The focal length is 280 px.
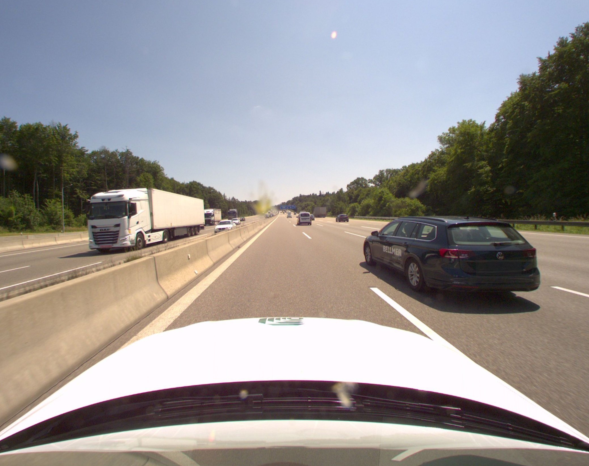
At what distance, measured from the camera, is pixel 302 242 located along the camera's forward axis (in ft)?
48.8

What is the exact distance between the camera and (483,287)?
150 inches

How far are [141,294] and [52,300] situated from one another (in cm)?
167

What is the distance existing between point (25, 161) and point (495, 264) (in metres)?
95.1

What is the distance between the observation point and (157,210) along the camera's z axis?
19442 mm

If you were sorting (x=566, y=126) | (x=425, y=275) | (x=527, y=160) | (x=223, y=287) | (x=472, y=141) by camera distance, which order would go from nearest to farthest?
(x=425, y=275) < (x=223, y=287) < (x=566, y=126) < (x=527, y=160) < (x=472, y=141)

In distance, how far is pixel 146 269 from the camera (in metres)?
4.60

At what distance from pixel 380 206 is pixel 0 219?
2999 inches

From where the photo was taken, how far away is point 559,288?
3.46 meters

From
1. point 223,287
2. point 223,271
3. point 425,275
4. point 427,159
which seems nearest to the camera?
point 425,275

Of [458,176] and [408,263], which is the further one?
[458,176]

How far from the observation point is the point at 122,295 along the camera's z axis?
153 inches

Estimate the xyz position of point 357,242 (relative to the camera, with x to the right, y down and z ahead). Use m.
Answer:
(3.22, 0.46, 14.61)

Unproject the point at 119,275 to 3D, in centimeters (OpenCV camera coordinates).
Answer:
(-251, 59, 382)

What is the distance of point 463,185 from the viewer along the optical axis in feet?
151

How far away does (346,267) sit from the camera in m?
7.98

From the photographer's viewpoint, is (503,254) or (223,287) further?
(223,287)

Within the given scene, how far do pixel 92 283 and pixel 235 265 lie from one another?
207 inches

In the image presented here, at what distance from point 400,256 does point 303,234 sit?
1443 cm

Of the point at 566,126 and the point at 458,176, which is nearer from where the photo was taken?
the point at 566,126

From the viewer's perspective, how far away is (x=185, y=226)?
25.1 meters

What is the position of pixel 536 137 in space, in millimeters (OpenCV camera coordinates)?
(29075, -11452, 34519)

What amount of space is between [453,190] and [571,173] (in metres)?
18.5
